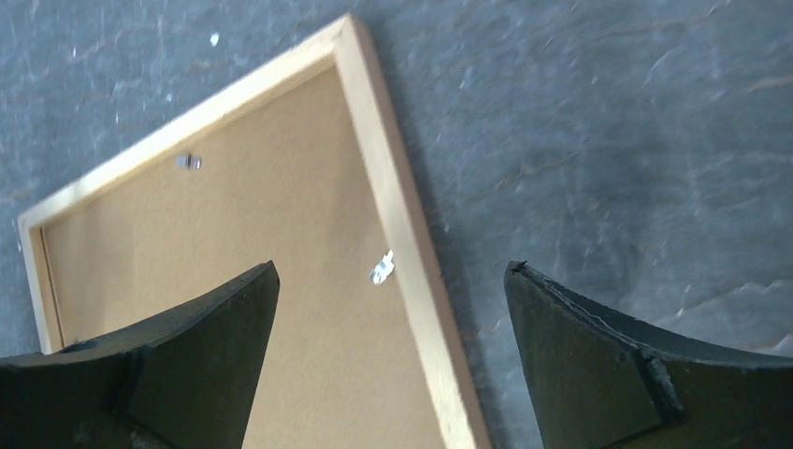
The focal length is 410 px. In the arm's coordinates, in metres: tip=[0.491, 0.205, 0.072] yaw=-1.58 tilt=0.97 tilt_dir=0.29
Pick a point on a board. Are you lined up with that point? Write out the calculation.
Board: at (298, 195)
Going straight down, the gripper lands at: (429, 262)
Error right in the image ≈ -0.079 m
Error up in the image ≈ 0.035 m
Image right, in the arm's axes = (cos(yaw), sin(yaw)) = (cos(-1.58), sin(-1.58)) = (-0.009, -1.000)
Image up, in the arm's axes = (-sin(yaw), cos(yaw)) = (1.000, -0.009)
Move = error right · image right + error up · image up = -0.079 · (-0.009, -1.000) + 0.035 · (1.000, -0.009) = (0.036, 0.079) m
Target = tip + move = (0.491, 0.205) + (0.036, 0.079) = (0.527, 0.284) m
Distance to move = √(0.036² + 0.079²) = 0.087 m
Lined up (within 0.02 m)? 0.087 ≥ 0.02, so no
